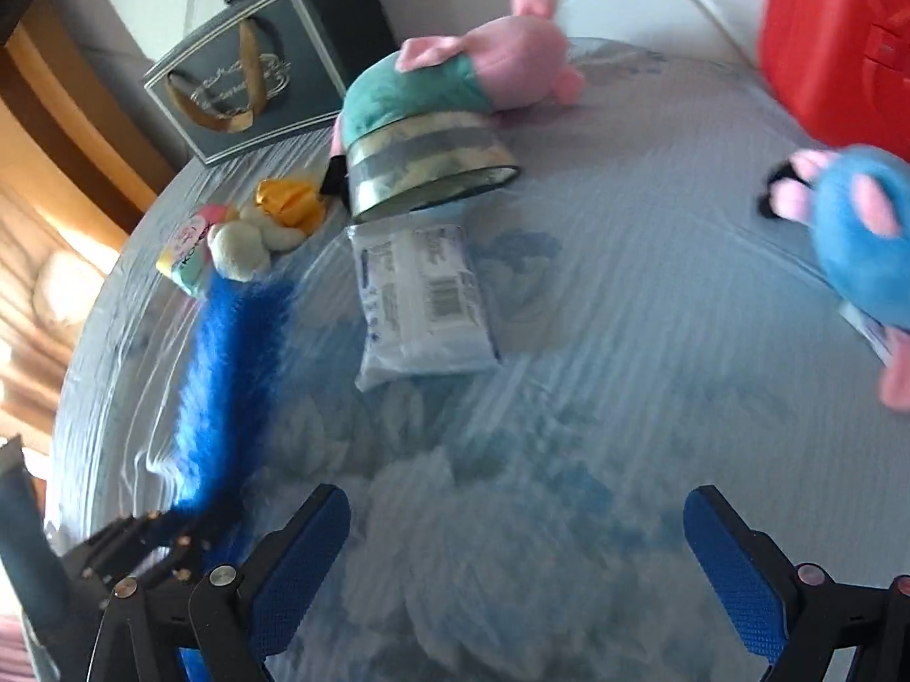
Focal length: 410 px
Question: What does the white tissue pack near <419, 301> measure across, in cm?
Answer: 6.2 centimetres.

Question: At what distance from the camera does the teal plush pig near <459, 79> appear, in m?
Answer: 0.205 metres.

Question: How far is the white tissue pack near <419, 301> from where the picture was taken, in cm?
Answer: 19.7 centimetres.

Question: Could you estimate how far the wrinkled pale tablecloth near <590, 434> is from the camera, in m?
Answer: 0.181 metres.

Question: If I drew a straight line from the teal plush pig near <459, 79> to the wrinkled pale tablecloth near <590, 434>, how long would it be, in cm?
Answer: 22.3 centimetres.

